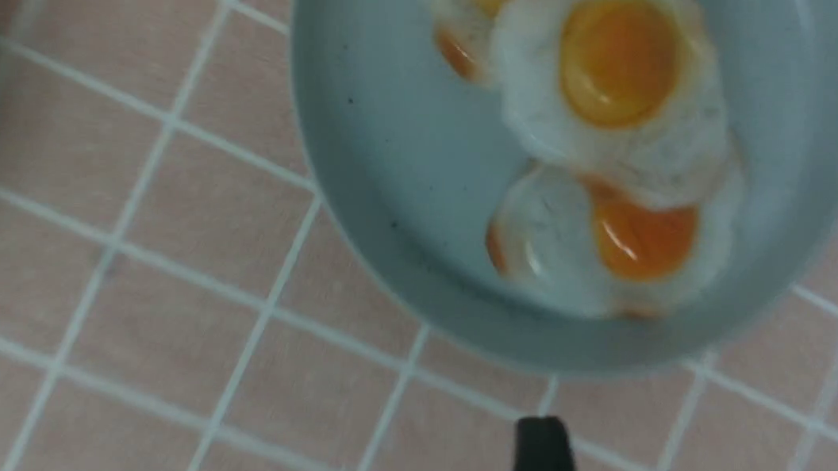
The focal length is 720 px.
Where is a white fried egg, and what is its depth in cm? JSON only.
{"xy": [605, 70], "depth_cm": 22.3}
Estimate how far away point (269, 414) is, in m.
0.222
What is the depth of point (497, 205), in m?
0.229
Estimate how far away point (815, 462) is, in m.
0.257
